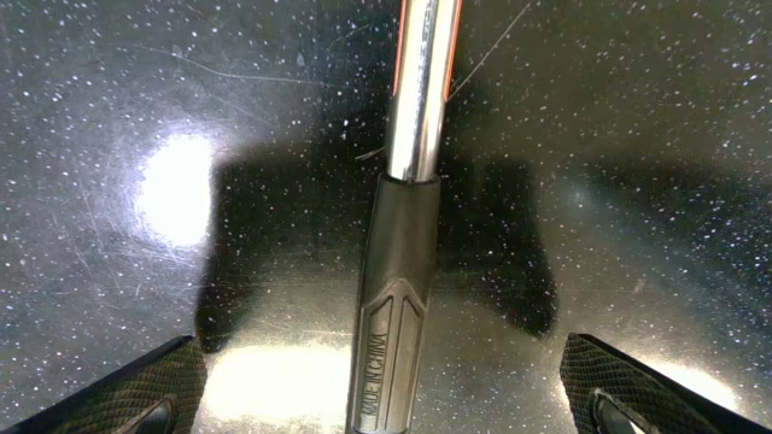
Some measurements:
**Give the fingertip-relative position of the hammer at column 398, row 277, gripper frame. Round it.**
right by 0 cm; up by 2 cm; back by 0 cm

